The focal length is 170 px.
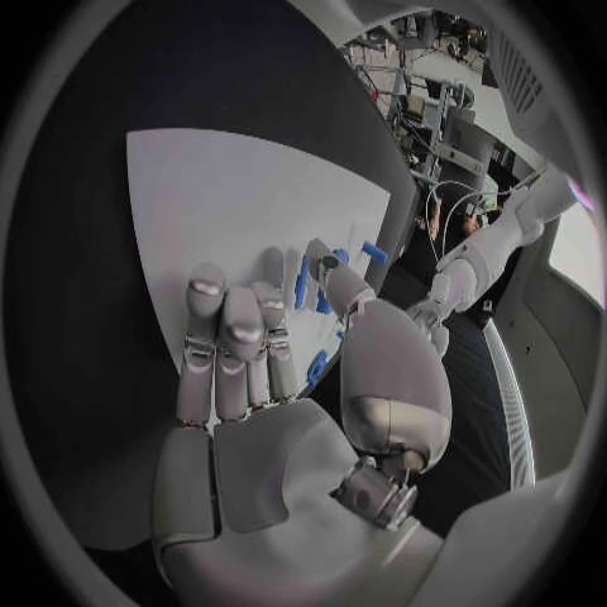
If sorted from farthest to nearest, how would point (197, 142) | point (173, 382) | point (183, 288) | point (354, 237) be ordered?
point (354, 237) > point (173, 382) > point (183, 288) > point (197, 142)

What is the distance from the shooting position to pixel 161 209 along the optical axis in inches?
2.46

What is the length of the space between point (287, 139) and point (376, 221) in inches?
9.92

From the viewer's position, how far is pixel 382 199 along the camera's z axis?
27.4 cm

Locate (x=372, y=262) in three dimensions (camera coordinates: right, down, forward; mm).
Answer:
(181, -79, 397)

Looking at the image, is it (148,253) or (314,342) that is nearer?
(148,253)

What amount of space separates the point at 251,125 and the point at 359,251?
23.7 cm

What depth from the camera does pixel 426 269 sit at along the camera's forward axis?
7.621 feet

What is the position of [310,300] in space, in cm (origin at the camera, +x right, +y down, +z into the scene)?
(1.4, -0.2, 22.0)

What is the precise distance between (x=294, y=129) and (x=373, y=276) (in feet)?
1.435

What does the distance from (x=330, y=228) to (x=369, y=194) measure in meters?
0.101

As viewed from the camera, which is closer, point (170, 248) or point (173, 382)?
point (170, 248)

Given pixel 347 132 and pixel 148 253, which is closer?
pixel 148 253

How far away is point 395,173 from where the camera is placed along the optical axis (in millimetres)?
279

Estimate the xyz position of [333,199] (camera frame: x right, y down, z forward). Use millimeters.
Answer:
(35, -86, 164)

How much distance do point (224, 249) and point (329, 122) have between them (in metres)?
0.122

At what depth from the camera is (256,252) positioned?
123 millimetres

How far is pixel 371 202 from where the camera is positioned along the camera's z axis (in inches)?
9.43

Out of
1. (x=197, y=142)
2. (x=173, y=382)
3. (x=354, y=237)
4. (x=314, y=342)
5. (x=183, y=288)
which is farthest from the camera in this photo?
(x=314, y=342)

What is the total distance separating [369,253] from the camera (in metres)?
0.262

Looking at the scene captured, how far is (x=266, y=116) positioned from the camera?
0.080 m

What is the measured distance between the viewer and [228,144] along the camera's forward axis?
2.86 inches
